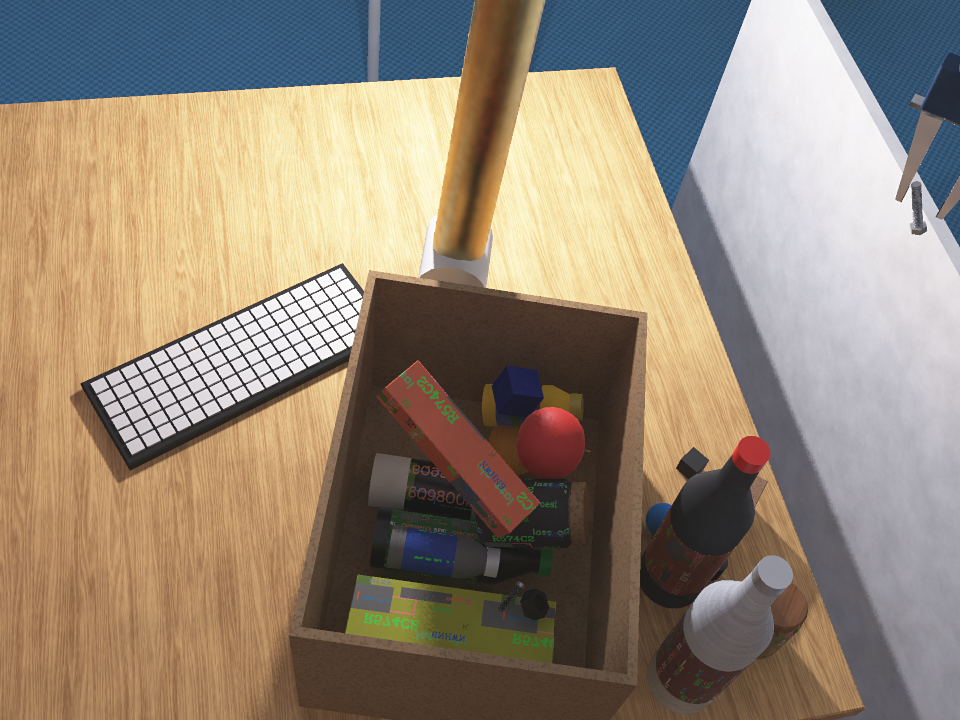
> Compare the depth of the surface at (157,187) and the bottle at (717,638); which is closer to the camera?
Should be the bottle at (717,638).
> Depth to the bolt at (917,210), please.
About 108.2 cm from the camera.
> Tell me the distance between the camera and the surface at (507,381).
I'd estimate 112.9 cm.
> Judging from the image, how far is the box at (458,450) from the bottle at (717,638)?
They're about 29.4 cm apart.
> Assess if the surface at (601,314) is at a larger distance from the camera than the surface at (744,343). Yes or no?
no
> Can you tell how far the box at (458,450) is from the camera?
The box at (458,450) sits about 101.4 cm away.
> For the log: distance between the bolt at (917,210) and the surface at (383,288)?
Roughly 56.0 cm.
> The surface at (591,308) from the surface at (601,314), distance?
Best guess: 1.3 cm.
